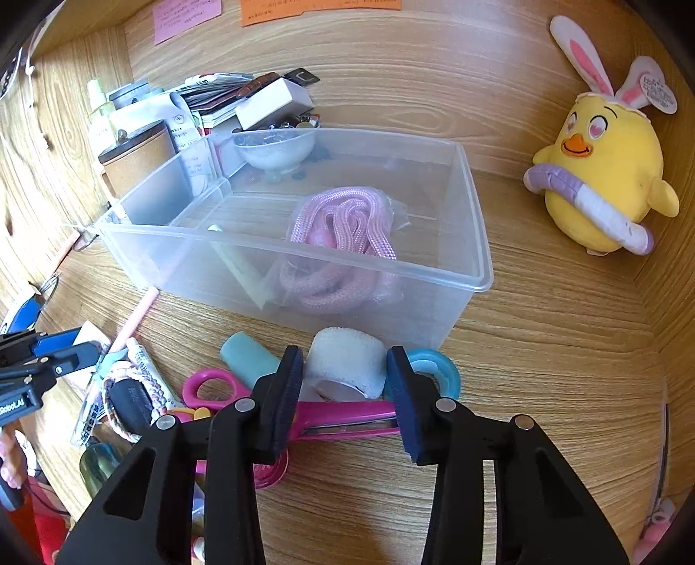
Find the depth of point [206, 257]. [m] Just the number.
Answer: 0.128
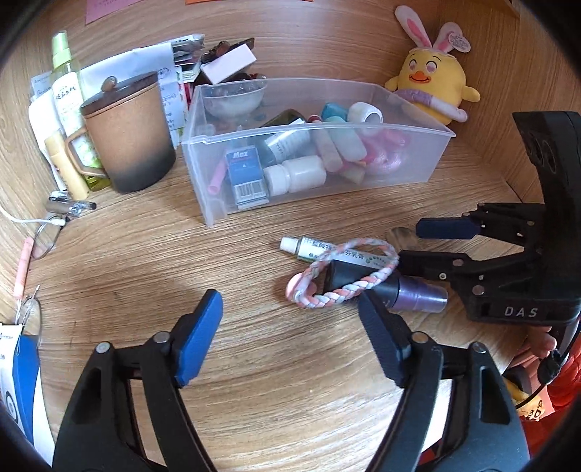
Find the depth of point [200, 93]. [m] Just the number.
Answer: 0.198
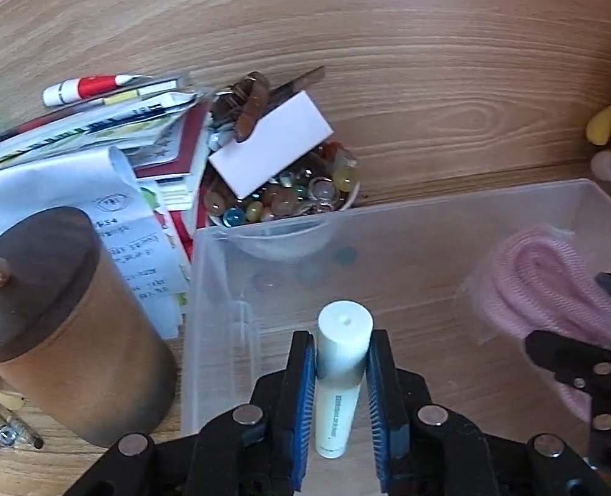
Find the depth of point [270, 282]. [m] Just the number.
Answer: 0.241
